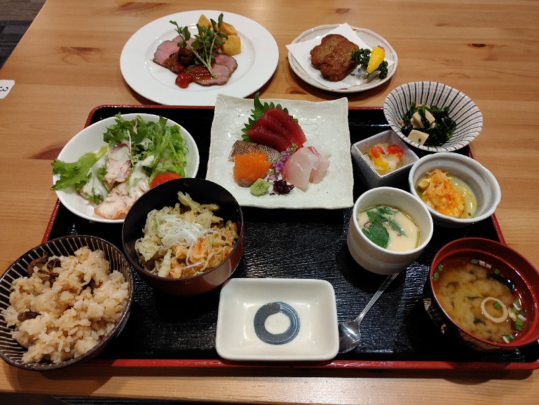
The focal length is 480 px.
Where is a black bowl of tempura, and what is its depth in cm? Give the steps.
Location: (184, 236)
Edges: (126, 254), (242, 219)
Span in pixels = sqrt((242 - 126)^2 + (254 - 219)^2) = 121 px
Actual span ≈ 12.2 cm
Distance = focal length * actual span / span in pixels = 480 * 12.2 / 121 = 48.4 cm
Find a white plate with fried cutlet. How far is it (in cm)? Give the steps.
Location: (355, 75)
Edges: (289, 55), (395, 63)
Span in pixels = sqrt((395 - 289)^2 + (63 - 55)^2) = 106 px
Actual span ≈ 16.1 cm
Distance = focal length * actual span / span in pixels = 480 * 16.1 / 106 = 72.9 cm
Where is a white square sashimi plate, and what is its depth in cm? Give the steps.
Location: (314, 128)
Edges: (211, 139), (350, 163)
Span in pixels = sqrt((350 - 211)^2 + (163 - 139)^2) = 141 px
Actual span ≈ 17.6 cm
Distance = focal length * actual span / span in pixels = 480 * 17.6 / 141 = 59.9 cm
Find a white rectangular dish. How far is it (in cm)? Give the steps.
Location: (277, 320)
Edges: (217, 320), (335, 320)
Span in pixels = 335 - 217 = 118 px
Actual span ≈ 11.5 cm
Distance = focal length * actual span / span in pixels = 480 * 11.5 / 118 = 46.8 cm
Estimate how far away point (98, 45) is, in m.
0.757
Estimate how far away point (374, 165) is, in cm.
55.7
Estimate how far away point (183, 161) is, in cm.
57.8
